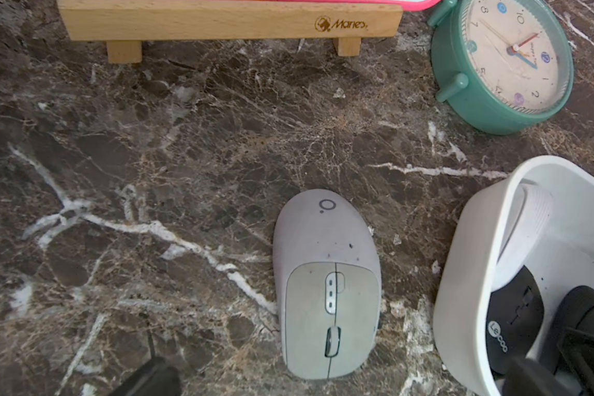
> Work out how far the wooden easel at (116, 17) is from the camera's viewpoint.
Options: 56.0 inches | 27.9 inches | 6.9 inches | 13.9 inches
6.9 inches
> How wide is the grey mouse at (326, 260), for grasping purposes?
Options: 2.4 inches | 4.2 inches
2.4 inches
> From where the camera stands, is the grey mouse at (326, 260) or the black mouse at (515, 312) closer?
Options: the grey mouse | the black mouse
the grey mouse
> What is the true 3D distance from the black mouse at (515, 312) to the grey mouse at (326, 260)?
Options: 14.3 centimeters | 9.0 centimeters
14.3 centimeters
